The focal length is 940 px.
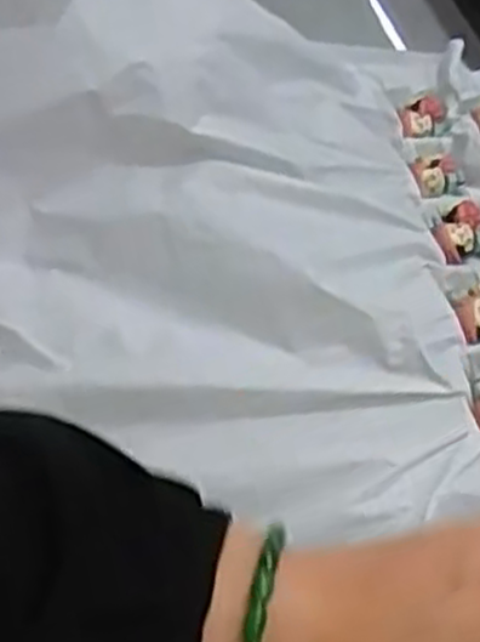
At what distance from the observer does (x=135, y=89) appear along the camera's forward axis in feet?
1.28

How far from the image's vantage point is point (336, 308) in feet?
1.25

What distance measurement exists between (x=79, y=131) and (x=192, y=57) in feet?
0.19

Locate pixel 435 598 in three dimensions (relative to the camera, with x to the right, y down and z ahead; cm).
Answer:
(4.8, 6.8, 22.7)

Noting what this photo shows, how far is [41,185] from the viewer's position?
39.3 cm

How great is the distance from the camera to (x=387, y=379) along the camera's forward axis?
0.38 m

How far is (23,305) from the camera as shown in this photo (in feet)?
1.24

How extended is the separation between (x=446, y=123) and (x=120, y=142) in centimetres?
19.0

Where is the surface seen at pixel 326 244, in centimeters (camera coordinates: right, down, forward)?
(3.7, -3.2, 39.9)

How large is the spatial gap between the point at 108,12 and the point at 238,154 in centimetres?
7.8

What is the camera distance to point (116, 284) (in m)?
0.39

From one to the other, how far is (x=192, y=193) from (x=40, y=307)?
7.9 centimetres

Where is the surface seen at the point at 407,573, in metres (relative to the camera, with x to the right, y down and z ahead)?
(0.043, 0.064, 0.234)

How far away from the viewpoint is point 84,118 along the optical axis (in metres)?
0.39

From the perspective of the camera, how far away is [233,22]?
0.42 metres

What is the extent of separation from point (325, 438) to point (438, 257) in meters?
0.12

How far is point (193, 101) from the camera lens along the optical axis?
0.40m

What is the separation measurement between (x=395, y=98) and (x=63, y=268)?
225 millimetres
